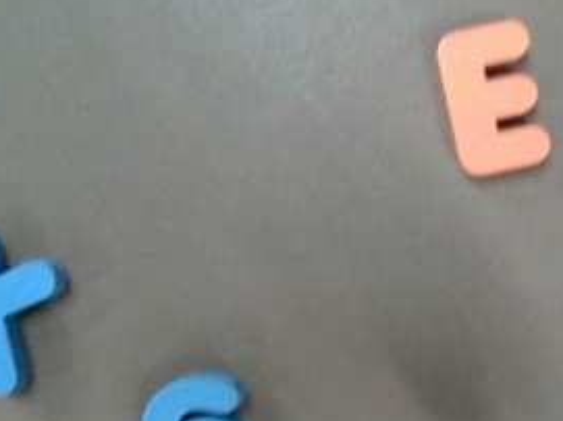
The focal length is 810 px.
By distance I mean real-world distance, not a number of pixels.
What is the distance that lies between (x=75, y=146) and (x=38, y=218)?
1.9cm

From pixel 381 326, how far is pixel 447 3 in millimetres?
75

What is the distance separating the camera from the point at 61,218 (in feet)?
0.639

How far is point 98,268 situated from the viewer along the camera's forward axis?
7.62 inches

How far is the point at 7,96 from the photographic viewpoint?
0.644 ft

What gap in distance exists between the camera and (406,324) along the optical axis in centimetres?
18.3

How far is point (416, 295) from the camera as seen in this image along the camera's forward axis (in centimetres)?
18.3

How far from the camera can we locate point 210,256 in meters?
0.190

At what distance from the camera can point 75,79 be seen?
0.637 ft

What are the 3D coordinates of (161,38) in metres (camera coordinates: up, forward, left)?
(0.039, 0.191, 0.026)

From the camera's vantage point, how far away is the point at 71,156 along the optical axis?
0.637 feet

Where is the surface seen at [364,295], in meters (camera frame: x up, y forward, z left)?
(-0.020, 0.185, -0.019)

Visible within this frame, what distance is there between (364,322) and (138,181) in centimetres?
6.1

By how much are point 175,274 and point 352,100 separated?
5.7 centimetres

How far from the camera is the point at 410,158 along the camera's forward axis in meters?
0.183

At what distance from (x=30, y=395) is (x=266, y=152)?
7.9cm

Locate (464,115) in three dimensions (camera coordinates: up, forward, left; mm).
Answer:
(21, 174, -40)

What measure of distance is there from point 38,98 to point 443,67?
0.302 ft
